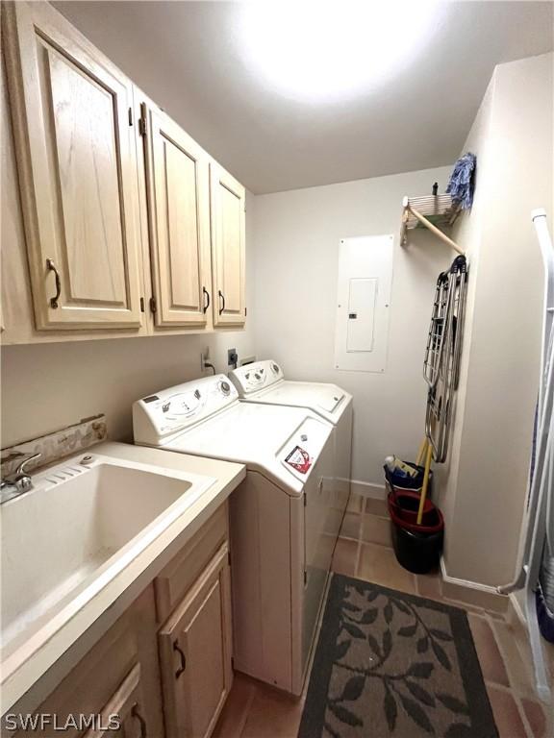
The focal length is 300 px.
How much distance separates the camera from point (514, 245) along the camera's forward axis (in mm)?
1272

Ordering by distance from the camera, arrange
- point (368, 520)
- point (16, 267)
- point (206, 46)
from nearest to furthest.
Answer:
point (16, 267)
point (206, 46)
point (368, 520)

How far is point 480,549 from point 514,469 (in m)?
0.46

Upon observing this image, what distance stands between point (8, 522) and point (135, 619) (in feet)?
1.55

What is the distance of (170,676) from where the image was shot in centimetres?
76

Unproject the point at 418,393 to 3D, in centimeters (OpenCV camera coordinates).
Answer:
(108, 19, 226)

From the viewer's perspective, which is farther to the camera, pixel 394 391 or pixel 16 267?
pixel 394 391

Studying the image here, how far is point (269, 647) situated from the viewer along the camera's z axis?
1136 mm

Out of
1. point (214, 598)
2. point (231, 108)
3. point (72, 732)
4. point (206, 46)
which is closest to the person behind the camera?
point (72, 732)

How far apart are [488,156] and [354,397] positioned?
1652 millimetres

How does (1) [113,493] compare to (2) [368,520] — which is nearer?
(1) [113,493]

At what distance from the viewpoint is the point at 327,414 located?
5.63 feet

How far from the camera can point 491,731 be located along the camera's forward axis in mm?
1053

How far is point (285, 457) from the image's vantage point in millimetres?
1121

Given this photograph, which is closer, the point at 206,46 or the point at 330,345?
the point at 206,46

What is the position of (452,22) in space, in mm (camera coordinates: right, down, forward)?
(615, -1216, 1039)

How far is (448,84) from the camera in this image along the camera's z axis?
131cm

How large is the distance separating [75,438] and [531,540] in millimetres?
1643

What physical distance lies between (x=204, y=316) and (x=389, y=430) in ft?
5.69

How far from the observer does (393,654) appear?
1.30 m

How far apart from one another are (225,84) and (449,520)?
2381 mm

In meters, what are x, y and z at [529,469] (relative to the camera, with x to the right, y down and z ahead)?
(1.10, 0.44, 1.30)

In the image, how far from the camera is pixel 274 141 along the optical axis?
1727mm
